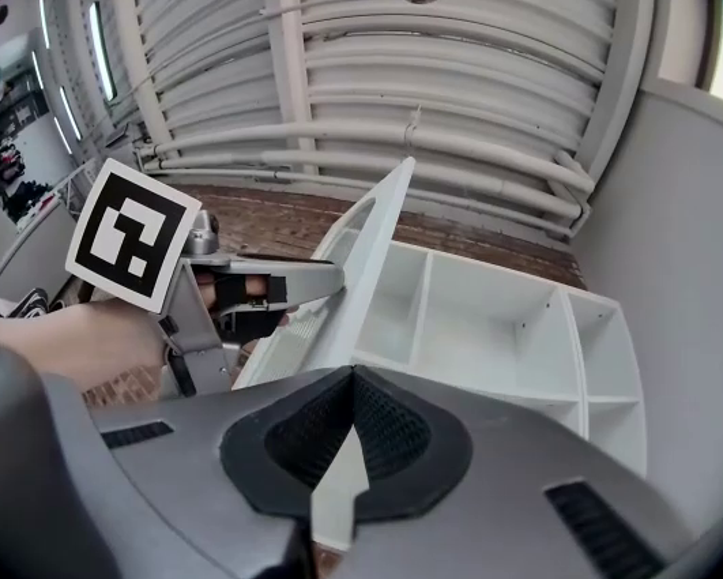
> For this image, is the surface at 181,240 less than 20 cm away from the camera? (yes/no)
yes
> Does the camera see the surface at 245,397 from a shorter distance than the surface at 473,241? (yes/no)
yes
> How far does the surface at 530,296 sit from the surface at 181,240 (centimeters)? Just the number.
75.3
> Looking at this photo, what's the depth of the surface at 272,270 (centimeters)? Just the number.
12.9
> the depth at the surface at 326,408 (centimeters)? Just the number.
8.8
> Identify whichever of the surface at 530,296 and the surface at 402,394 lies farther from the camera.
surface at 530,296
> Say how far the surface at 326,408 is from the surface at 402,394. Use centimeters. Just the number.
3.5
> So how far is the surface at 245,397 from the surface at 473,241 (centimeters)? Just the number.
118.4
